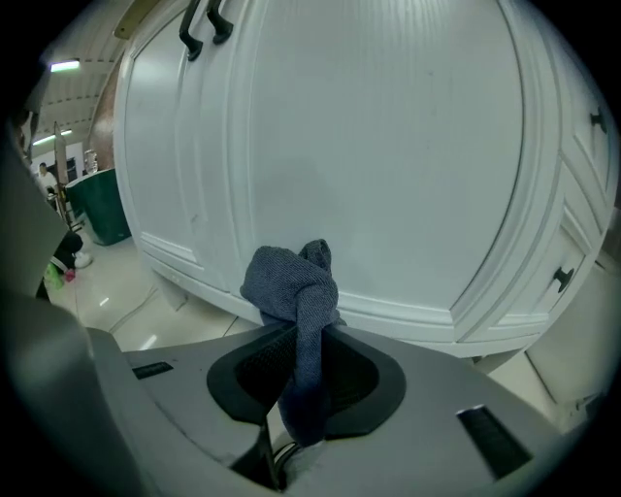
The distance from the camera to pixel (200, 335) is 0.326 m.
The z-distance from the camera to the bunched cloth at (294, 281) is 0.101 m.
Relative to the camera, pixel (355, 373) sits at a depth of 0.062 m.
Going straight from pixel (314, 265) to the bunched cloth at (294, 281) covers 0.019 m.
For pixel (293, 264) versus pixel (228, 342), closer to the camera is pixel (228, 342).
In this image, the depth of pixel (213, 356) is roughly 0.051 m.
As the crow flies, pixel (293, 264) to pixel (213, 356) is 0.072 m.
The estimated depth of pixel (314, 265) from the camera is 0.106 m.
